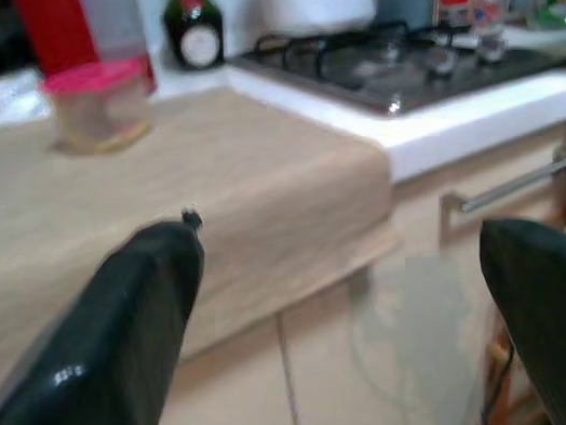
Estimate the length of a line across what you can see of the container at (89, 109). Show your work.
Real size ≈ 8.5 cm
Opposite edges: (55, 115), (146, 99)
Apparent size = √((146 − 55)² + (115 − 99)²) = 92 px
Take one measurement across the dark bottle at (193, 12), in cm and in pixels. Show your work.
Real size ≈ 8.5 cm
Opposite edges: (163, 21), (215, 6)
Apparent size = √((215 − 163)² + (21 − 6)²) = 54 px
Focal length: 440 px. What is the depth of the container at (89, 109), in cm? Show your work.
Depth = focal length × real size ÷ apparent size = 440 × 8.5 ÷ 92 = 40.7 cm
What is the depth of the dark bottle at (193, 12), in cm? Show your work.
Depth = focal length × real size ÷ apparent size = 440 × 8.5 ÷ 54 = 69.3 cm
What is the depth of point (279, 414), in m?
0.442
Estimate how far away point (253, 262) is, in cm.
31.6
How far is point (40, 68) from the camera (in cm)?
52.6
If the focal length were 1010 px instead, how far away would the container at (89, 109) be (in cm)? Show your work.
Depth = focal length × real size ÷ apparent size = 1010 × 8.5 ÷ 92 = 93.3 cm
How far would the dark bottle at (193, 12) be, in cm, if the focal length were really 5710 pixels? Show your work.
Depth = focal length × real size ÷ apparent size = 5710 × 8.5 ÷ 54 = 898.8 cm
